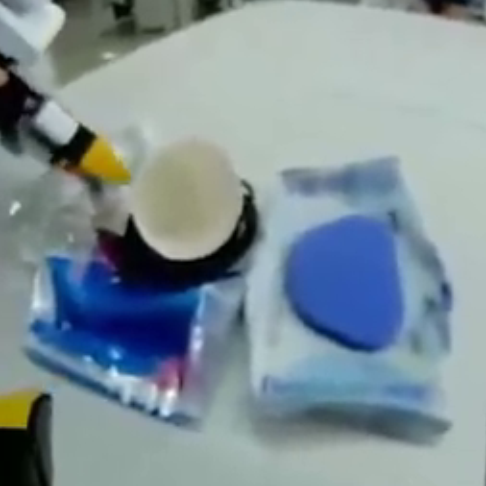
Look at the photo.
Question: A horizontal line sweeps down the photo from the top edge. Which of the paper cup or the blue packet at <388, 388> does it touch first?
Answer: the paper cup

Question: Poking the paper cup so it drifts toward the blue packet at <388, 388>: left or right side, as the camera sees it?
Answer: left

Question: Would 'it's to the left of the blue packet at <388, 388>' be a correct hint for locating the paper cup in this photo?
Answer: yes

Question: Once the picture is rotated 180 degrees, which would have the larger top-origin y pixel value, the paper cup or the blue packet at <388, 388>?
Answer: the paper cup

